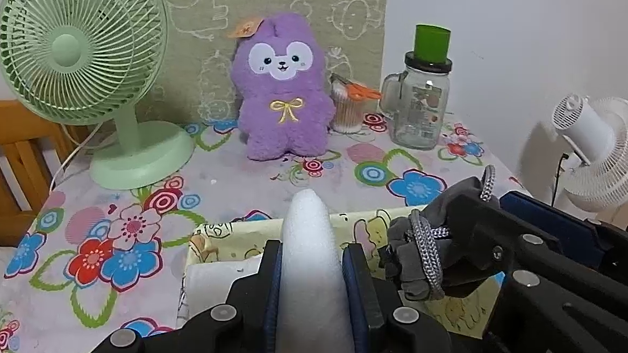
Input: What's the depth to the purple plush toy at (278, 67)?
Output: 44.4 cm
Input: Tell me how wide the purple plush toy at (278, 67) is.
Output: 12.0 cm
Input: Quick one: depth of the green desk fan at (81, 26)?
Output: 24.7 cm
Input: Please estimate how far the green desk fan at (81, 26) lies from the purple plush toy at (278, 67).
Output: 26.8 cm
